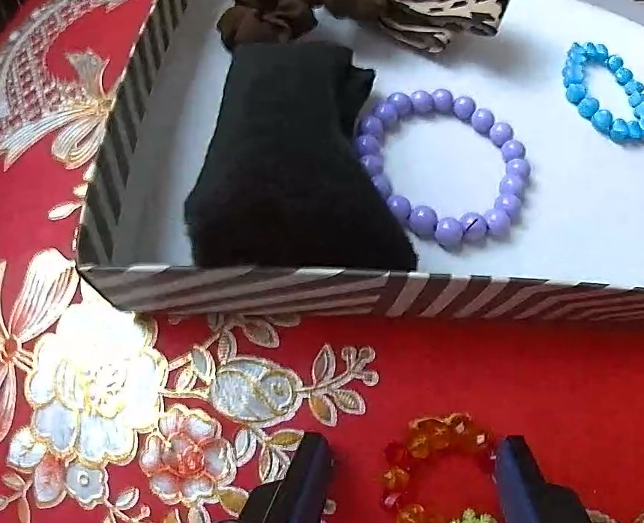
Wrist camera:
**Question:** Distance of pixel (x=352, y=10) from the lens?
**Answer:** 164 millimeters.

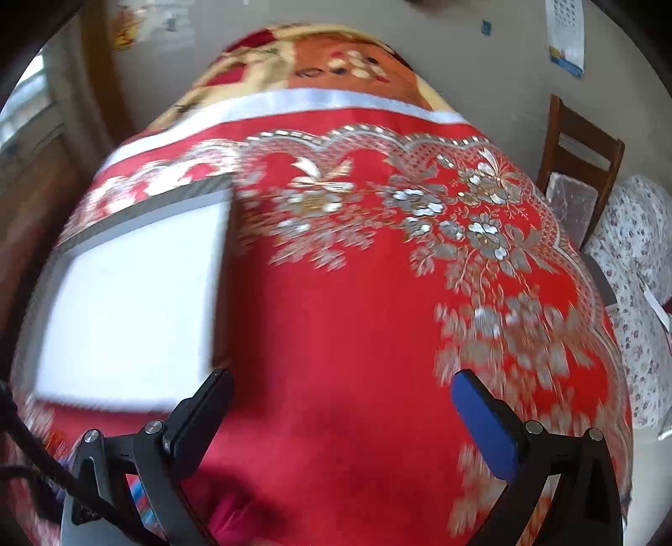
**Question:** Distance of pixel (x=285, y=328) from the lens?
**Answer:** 176 millimeters.

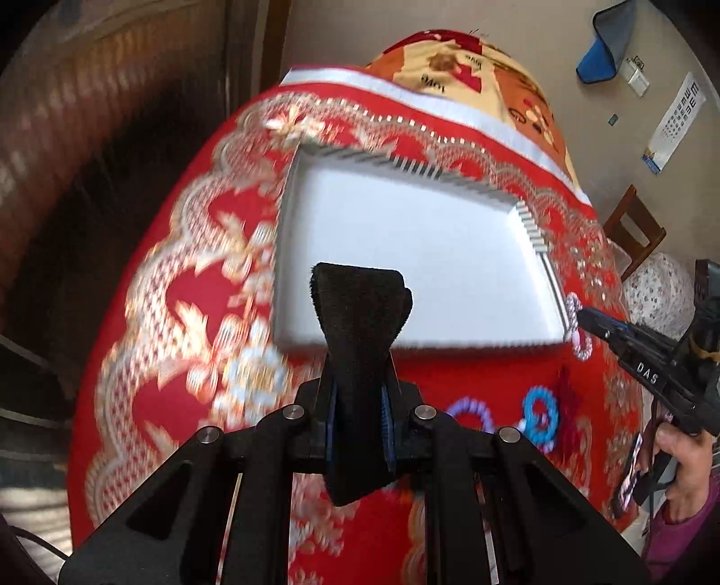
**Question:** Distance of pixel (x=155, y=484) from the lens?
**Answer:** 43 millimeters.

